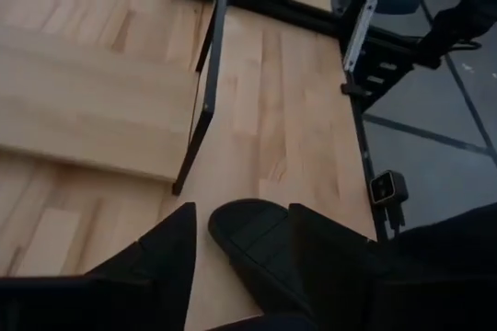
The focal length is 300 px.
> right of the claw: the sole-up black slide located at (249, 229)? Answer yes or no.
yes
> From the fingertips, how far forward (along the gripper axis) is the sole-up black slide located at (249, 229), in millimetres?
221
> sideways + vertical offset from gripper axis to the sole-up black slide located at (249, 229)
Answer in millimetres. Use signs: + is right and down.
(30, 139)
